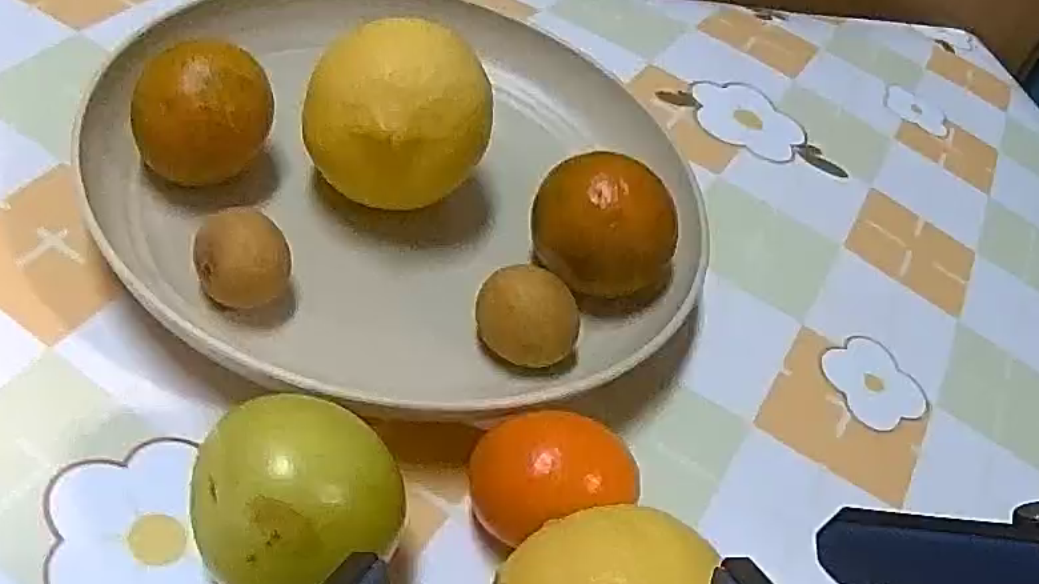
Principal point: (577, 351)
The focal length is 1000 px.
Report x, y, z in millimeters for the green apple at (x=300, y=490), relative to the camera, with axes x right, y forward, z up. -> [-49, 193, -29]
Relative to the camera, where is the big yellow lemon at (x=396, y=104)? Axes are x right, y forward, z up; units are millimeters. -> [-41, 266, 65]
